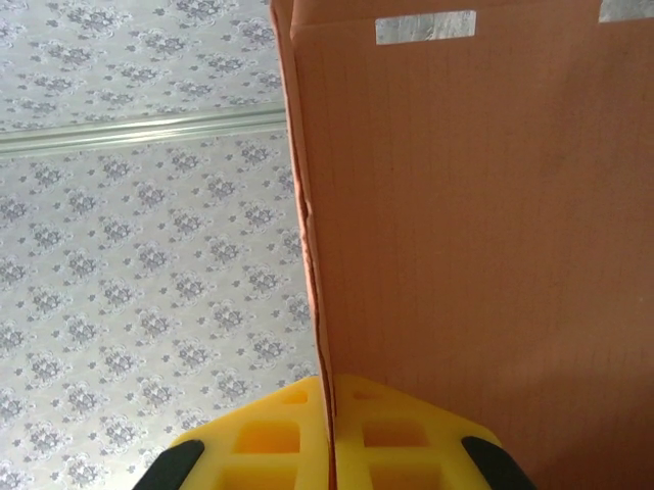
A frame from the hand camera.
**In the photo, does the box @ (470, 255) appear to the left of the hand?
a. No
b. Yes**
a

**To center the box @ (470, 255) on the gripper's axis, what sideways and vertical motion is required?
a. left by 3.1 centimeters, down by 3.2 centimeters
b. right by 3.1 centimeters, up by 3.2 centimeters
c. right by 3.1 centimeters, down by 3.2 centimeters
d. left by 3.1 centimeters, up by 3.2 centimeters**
b

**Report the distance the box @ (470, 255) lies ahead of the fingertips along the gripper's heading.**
1.0 centimeters

